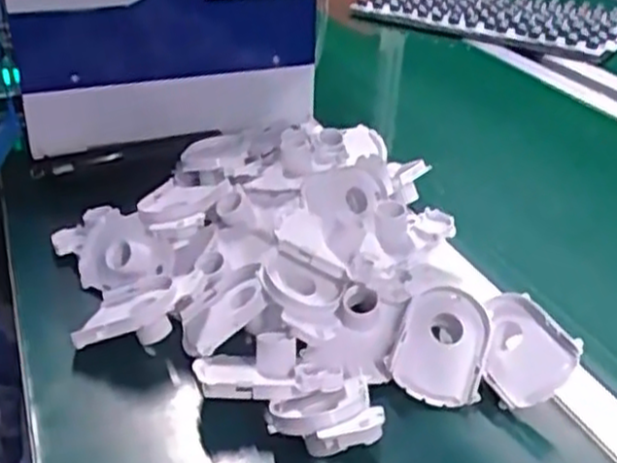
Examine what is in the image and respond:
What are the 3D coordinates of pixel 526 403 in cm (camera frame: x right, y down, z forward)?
(14.8, 11.6, 52.6)

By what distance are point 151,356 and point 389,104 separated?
3.753ft

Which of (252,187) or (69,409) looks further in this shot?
(252,187)

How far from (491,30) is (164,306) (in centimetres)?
87.8

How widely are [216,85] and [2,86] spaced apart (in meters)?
0.308

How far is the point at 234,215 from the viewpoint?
0.642 metres

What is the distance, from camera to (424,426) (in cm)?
52.2

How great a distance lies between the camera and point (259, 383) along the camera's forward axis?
50.9 centimetres

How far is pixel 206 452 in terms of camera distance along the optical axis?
20.52 inches

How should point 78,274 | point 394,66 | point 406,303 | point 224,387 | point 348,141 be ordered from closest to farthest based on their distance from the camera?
point 224,387 < point 406,303 < point 78,274 < point 348,141 < point 394,66

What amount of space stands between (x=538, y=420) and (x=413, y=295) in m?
0.121

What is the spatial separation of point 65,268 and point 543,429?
410 millimetres

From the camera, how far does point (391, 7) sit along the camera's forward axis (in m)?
1.339

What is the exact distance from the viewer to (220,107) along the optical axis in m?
0.853

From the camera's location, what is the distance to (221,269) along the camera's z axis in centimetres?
60.1

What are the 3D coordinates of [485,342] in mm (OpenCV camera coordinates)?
(126, 80, 554)

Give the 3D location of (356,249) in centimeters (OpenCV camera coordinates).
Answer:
(3.6, 1.3, 57.9)

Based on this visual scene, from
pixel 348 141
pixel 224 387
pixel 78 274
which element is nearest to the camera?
pixel 224 387

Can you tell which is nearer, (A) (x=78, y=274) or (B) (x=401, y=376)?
(B) (x=401, y=376)

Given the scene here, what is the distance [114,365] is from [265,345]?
121 mm

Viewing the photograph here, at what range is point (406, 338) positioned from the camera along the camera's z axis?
55.2 centimetres

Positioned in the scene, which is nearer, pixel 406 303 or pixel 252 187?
pixel 406 303

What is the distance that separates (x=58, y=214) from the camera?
28.06 inches
